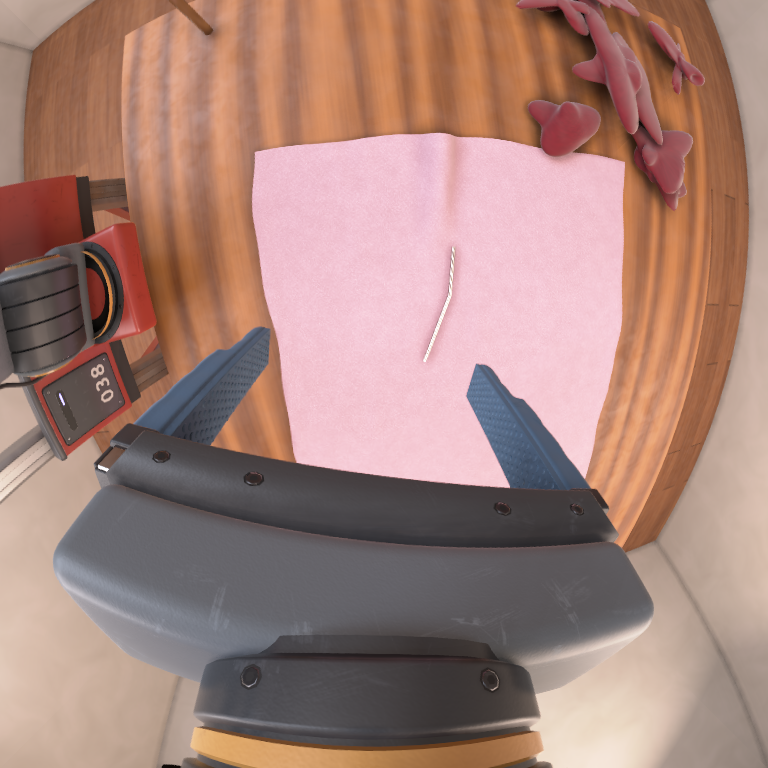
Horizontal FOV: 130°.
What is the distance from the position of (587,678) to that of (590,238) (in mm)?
2530

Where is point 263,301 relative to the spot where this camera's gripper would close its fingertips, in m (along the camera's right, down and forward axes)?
(-0.176, -0.113, 0.276)

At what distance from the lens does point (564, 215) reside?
0.427 meters

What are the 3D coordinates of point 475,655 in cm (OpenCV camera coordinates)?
(1.4, 4.1, 3.9)

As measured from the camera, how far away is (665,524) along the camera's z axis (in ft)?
6.578

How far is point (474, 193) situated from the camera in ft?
1.372

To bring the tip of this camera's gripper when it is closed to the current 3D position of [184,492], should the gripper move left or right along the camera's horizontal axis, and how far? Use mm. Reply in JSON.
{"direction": "left", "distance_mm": 34}

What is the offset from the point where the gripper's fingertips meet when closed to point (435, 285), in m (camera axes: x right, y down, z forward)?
(0.083, -0.131, 0.271)

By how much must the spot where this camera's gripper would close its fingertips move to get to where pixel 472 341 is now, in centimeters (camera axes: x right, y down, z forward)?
(14.6, -5.4, 30.8)

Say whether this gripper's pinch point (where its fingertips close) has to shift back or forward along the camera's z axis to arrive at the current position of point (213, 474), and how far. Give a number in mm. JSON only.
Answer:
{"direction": "back", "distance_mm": 141}

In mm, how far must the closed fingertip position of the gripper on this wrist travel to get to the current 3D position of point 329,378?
342

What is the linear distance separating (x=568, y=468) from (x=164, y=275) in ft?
1.926

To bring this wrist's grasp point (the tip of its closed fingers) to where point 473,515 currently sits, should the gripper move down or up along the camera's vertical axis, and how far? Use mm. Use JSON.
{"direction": "down", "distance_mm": 43}

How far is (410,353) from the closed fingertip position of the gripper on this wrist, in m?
0.321

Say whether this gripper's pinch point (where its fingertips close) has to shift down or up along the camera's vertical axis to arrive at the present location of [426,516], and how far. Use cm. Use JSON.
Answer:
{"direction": "down", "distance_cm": 4.2}

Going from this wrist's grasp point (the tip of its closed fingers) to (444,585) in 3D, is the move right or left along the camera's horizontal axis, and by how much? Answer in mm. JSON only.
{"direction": "right", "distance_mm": 18}

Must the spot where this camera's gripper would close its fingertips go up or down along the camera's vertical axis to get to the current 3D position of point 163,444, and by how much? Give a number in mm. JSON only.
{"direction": "down", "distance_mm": 28}

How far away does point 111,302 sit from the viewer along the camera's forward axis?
0.338 m

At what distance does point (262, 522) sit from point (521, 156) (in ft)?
1.764

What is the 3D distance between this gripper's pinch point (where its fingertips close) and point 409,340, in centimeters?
31.4
